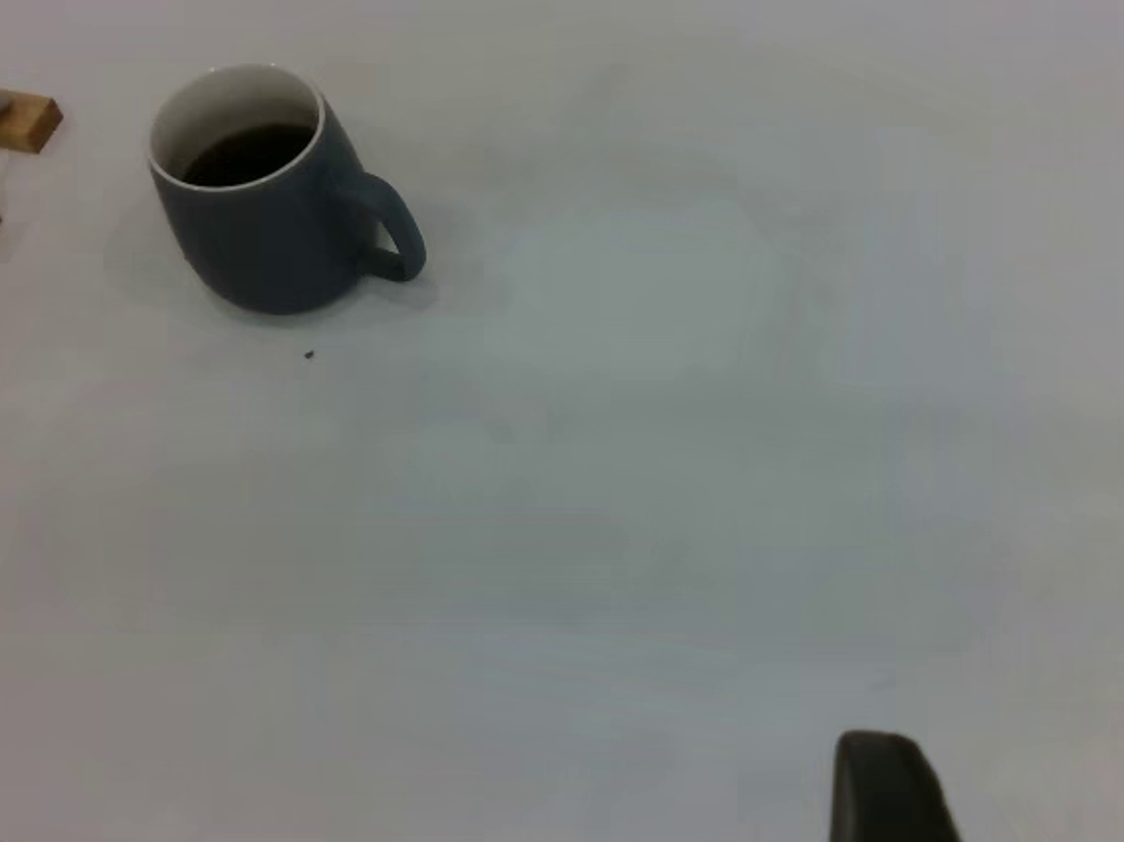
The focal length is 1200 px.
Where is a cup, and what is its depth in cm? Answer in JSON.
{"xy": [274, 203], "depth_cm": 46.4}
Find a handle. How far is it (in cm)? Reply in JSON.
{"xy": [365, 189], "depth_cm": 48.3}
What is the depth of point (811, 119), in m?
0.57
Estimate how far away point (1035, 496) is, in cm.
47.5
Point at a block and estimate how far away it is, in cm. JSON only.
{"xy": [22, 129], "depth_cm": 57.1}
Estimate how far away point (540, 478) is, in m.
0.48
